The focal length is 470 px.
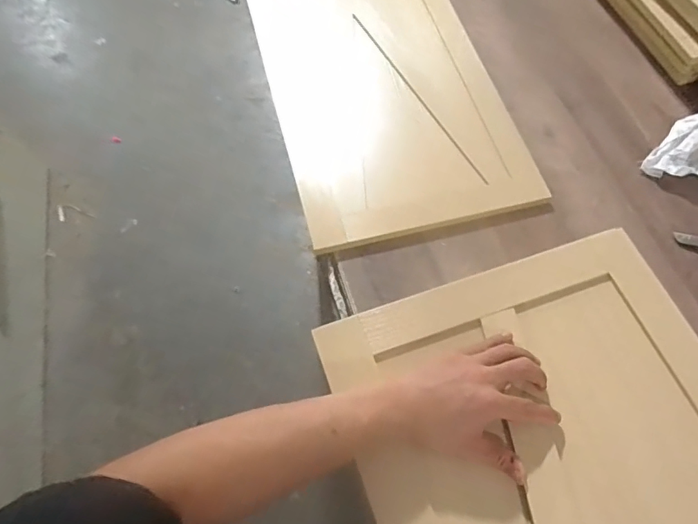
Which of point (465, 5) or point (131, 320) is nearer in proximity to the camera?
point (465, 5)

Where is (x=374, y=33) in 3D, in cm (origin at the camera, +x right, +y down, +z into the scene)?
(5.7, -43.0, 95.1)

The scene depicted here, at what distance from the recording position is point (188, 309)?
176.8cm

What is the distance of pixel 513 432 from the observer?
401mm

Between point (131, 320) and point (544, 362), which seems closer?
point (544, 362)

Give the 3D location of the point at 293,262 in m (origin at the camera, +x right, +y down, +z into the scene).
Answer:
(-0.199, 0.009, 1.875)

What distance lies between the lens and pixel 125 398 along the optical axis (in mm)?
1556

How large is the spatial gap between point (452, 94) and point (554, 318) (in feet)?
1.69

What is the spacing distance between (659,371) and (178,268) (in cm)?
171.3

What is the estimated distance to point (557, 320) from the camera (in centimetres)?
48.5

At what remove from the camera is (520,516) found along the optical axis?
37.6 cm

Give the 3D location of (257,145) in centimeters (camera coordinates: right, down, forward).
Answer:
(-36.5, -48.1, 214.1)

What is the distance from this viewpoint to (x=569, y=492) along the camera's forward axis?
38.9 cm

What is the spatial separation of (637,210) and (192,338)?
4.735 feet

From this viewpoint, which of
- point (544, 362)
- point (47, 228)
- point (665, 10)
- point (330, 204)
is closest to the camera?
point (544, 362)

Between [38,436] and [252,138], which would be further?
[252,138]

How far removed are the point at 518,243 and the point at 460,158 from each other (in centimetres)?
18.1

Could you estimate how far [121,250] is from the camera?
1.89 m

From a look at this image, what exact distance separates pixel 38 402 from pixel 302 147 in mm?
1294

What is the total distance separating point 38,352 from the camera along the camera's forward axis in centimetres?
166.4

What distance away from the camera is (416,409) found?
0.40 metres

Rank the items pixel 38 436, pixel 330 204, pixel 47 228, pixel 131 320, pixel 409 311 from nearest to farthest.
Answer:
pixel 409 311 → pixel 330 204 → pixel 38 436 → pixel 131 320 → pixel 47 228

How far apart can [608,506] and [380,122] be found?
0.67 metres
